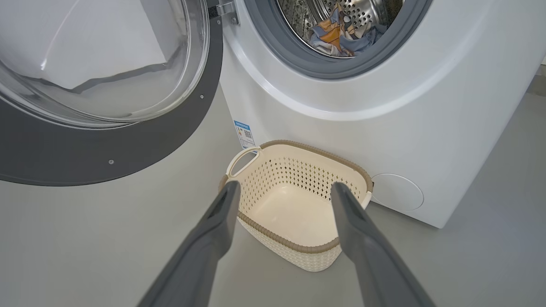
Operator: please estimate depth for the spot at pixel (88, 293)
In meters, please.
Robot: The camera is 0.481 m from the spot at pixel (88, 293).
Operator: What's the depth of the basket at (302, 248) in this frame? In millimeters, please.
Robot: Depth: 341 mm.
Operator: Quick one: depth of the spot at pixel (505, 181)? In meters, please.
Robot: 0.527 m from the camera.
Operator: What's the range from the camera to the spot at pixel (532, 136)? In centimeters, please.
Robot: Estimated at 62.1 cm.
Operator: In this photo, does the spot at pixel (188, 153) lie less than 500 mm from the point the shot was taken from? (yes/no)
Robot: No
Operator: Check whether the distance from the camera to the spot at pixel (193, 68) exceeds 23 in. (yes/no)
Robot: No
